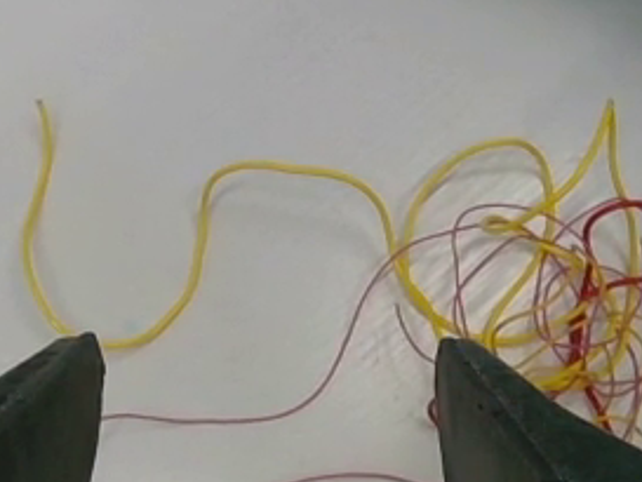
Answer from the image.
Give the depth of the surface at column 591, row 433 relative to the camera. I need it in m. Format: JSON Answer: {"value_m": 0.099}
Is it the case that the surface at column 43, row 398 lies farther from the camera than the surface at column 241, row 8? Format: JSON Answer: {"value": false}
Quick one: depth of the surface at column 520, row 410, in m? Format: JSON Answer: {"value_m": 0.108}
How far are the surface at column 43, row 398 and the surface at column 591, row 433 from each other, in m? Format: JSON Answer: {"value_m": 0.066}
